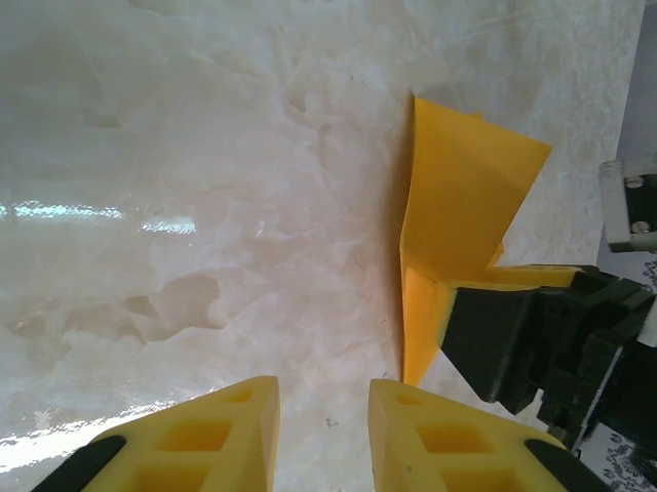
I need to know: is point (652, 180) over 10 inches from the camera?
no
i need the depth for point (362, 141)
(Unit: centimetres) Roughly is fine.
23 centimetres
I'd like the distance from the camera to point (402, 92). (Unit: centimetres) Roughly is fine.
24 centimetres
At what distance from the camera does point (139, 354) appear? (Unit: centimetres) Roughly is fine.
16 centimetres
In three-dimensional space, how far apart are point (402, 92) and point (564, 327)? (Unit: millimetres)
158 millimetres
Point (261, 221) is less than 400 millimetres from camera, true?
yes
